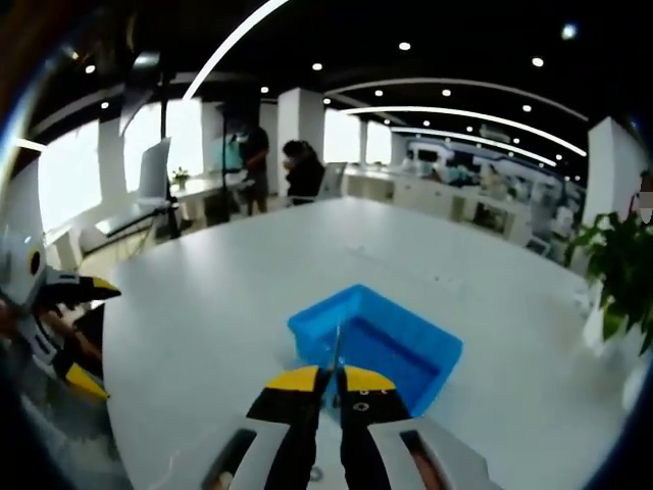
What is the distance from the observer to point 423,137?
14.552 ft

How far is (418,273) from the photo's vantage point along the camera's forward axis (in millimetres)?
436

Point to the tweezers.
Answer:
(337, 350)

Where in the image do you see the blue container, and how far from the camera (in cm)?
(379, 342), 26.4 cm

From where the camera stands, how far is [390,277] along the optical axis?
42.0cm

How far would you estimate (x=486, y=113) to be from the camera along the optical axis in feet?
8.56

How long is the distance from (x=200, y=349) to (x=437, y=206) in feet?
8.17

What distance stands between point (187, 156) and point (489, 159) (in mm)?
6414

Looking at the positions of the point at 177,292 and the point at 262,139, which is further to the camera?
the point at 262,139

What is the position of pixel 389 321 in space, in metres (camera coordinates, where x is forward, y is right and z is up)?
(0.266, 0.077, -0.078)

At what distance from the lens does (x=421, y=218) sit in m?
0.82

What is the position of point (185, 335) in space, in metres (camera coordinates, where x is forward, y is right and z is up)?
(0.254, -0.212, -0.110)

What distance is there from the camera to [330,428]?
0.16 metres

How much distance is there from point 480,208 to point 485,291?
13.774 feet

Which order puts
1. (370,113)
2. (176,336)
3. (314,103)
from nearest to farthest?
1. (176,336)
2. (314,103)
3. (370,113)

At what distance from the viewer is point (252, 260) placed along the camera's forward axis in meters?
0.47

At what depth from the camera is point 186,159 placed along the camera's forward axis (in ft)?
10.34

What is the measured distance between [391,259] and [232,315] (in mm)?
356

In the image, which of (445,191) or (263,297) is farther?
(445,191)
